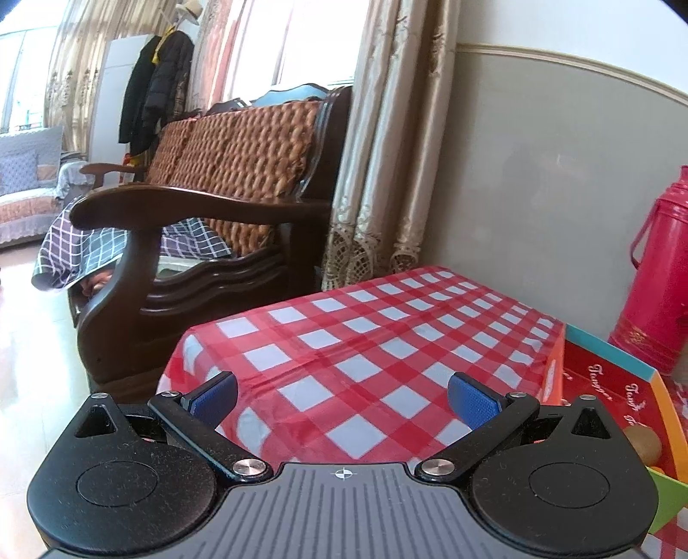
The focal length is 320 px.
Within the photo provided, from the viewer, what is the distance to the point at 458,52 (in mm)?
554

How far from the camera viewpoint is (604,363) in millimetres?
304

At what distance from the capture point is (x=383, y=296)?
445mm

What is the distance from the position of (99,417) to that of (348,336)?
27.1cm

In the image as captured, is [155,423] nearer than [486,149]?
Yes

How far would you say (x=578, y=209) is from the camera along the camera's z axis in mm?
471

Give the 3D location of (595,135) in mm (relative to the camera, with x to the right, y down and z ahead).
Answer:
(480, -310, 410)

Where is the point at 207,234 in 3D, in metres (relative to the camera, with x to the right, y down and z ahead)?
(-0.401, -0.187, 0.875)

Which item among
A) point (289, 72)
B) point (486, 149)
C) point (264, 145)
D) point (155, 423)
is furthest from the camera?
point (289, 72)

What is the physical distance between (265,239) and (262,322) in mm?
472

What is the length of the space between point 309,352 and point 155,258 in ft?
1.262

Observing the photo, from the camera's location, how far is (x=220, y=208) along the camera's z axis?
1.791 feet

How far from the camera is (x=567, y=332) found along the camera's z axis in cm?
33.4

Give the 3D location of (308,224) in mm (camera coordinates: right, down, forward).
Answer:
(-82, -169, 725)

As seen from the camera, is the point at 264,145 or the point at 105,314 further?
the point at 264,145

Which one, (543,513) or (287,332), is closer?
(543,513)

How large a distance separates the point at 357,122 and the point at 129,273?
539 millimetres

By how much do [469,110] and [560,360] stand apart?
1.895 feet

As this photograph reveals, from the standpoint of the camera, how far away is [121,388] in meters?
0.514

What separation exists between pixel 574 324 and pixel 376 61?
67.0 cm

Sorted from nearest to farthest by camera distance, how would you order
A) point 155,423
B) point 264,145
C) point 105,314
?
1. point 155,423
2. point 105,314
3. point 264,145

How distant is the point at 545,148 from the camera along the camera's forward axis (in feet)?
1.609

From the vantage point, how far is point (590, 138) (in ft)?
1.379
